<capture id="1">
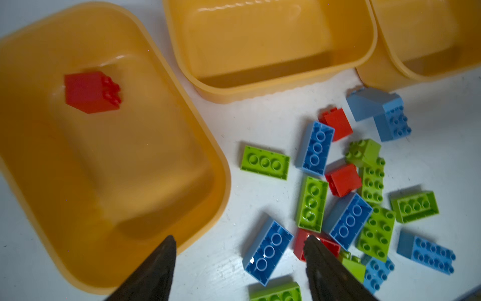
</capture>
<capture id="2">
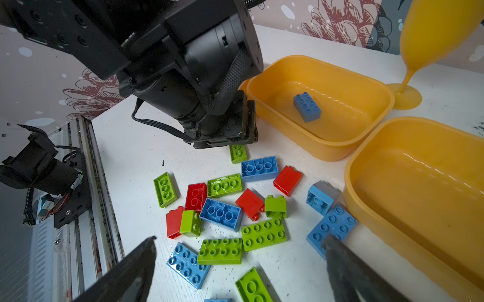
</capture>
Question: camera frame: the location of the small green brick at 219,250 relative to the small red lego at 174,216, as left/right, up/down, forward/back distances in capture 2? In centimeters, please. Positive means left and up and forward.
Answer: -8.4, -2.9, -4.7

